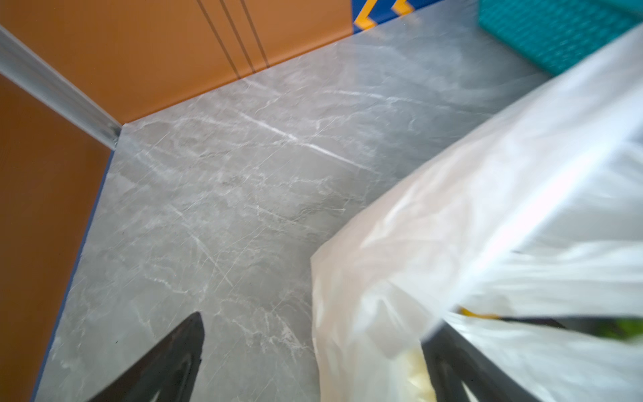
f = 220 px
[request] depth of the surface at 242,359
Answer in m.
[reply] 0.247 metres
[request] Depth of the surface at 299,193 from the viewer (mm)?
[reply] 329 millimetres
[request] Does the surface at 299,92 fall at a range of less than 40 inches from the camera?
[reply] Yep
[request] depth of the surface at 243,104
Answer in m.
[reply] 0.455 metres
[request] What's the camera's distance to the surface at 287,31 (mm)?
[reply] 479 millimetres
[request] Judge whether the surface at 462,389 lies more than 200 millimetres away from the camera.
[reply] Nope
